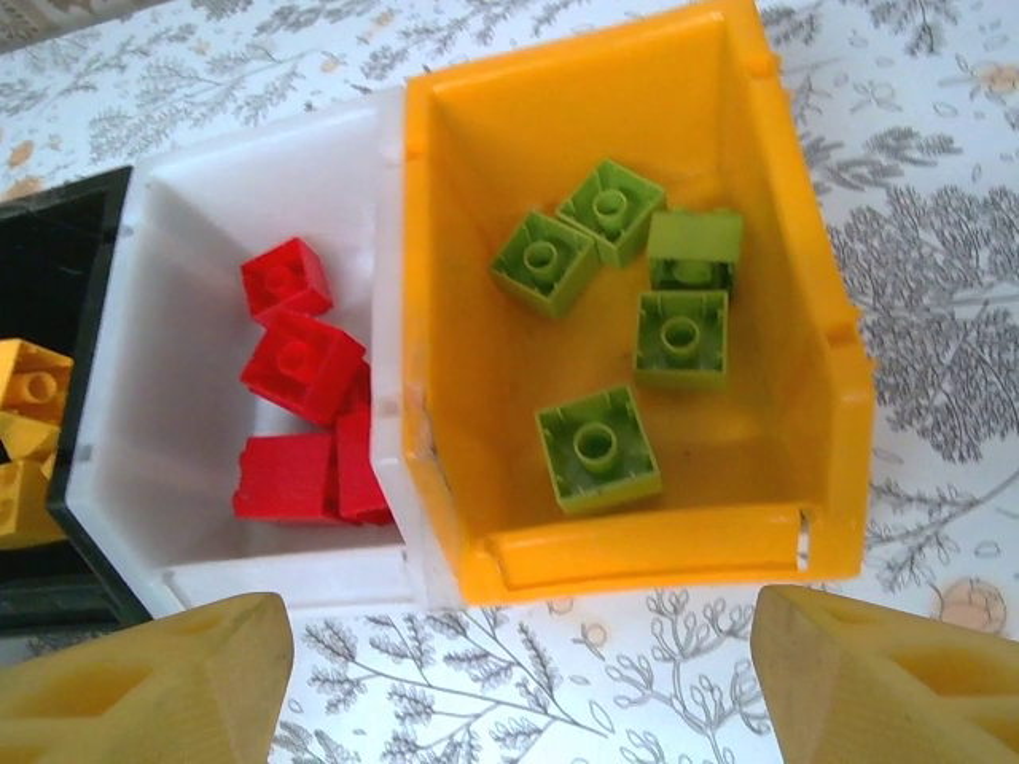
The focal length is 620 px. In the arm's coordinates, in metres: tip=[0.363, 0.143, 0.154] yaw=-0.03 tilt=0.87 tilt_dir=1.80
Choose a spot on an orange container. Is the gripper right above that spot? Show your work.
Orange container: pixel (636, 549)
Where the gripper would land: (633, 628)
Offset right in the picture ~ 0.007 m
Offset up in the picture ~ 0.021 m
Picture right, in the arm's axes = (cos(yaw), sin(yaw)) = (cos(-0.03), sin(-0.03)) = (1.000, -0.030)
Picture up, in the arm's axes = (-sin(yaw), cos(yaw)) = (0.030, 1.000)
Move = offset right * picture right + offset up * picture up = 0.007 * (1.000, -0.030) + 0.021 * (0.030, 1.000) = (0.008, 0.021) m
Target = tip + move = (0.363, 0.143) + (0.008, 0.021) = (0.371, 0.164) m
Distance to move = sqrt(0.008**2 + 0.021**2) = 0.022 m
Lined up (within 0.02 m)? 0.022 >= 0.02, so no
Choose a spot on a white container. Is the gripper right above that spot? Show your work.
White container: pixel (191, 209)
Where the gripper would land: (633, 628)
Offset right in the picture ~ -0.162 m
Offset up in the picture ~ 0.167 m
Picture right, in the arm's axes = (cos(yaw), sin(yaw)) = (cos(-0.03), sin(-0.03)) = (1.000, -0.030)
Picture up, in the arm's axes = (-sin(yaw), cos(yaw)) = (0.030, 1.000)
Move = offset right * picture right + offset up * picture up = -0.162 * (1.000, -0.030) + 0.167 * (0.030, 1.000) = (-0.157, 0.172) m
Target = tip + move = (0.363, 0.143) + (-0.157, 0.172) = (0.206, 0.315) m
Distance to move = sqrt((-0.157)**2 + 0.172**2) = 0.233 m
Lined up (within 0.02 m)? 0.233 >= 0.02, so no
